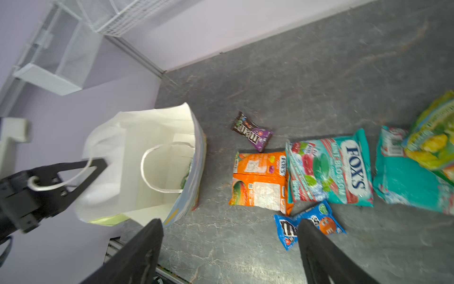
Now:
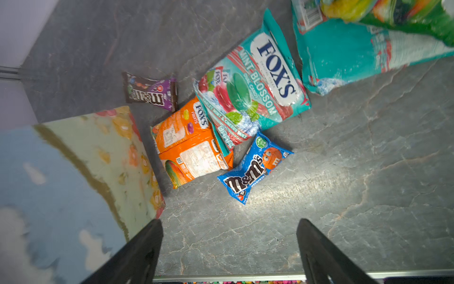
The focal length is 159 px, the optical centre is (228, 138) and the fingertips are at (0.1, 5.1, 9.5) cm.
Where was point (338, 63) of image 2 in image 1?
[407, 188]
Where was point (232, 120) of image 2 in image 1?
[307, 181]
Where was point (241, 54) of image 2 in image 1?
[332, 144]
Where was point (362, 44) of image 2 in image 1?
[430, 185]
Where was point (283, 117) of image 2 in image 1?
[348, 201]
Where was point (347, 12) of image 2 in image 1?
[423, 161]
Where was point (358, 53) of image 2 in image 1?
[425, 189]
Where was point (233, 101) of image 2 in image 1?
[314, 170]
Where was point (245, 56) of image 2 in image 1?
[335, 147]
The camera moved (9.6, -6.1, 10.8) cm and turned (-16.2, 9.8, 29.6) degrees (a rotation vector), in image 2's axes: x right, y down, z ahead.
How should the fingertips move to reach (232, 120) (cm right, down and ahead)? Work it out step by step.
Same point in image 1: (307, 181)
Lens distortion: small
Without the rotation = (307, 181) rotated by (16.2, -9.8, -29.6) degrees = (275, 101)
Shift in x = 275 - 232 = 43 px
Pixels from centre = 275 - 228 = 47 px
Depth = (focal length * move right - pixels from centre * move ahead) / shift = (159 * 9.6 - 47 * 10.8) / 43 = (1526.4 - 507.6) / 43 = 1018.8 / 43 = 23.7 cm
Right of the camera ~ 0.6 cm
Down from the camera ~ -2.4 cm
Offset = (right, down, depth) - fingertips = (0.6, -2.4, 23.7) - (0.1, 5.1, 9.5) = (0.5, -7.5, 14.2) cm
Between the fingers? no
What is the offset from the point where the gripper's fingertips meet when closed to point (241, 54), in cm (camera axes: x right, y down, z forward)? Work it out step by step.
Same point in image 1: (332, 144)
Lens distortion: small
Without the rotation = (332, 144) rotated by (16.2, -9.8, -29.6) degrees = (282, 56)
Shift in x = 282 - 241 = 41 px
Pixels from centre = 282 - 228 = 54 px
Depth = (focal length * move right - pixels from centre * move ahead) / shift = (159 * 9.6 - 54 * 10.8) / 41 = (1526.4 - 583.2) / 41 = 943.2 / 41 = 23.0 cm
Right of the camera ~ 1.9 cm
Down from the camera ~ -11.4 cm
Offset = (right, down, depth) - fingertips = (1.9, -11.4, 23.0) - (0.1, 5.1, 9.5) = (1.8, -16.5, 13.5) cm
Between the fingers? no
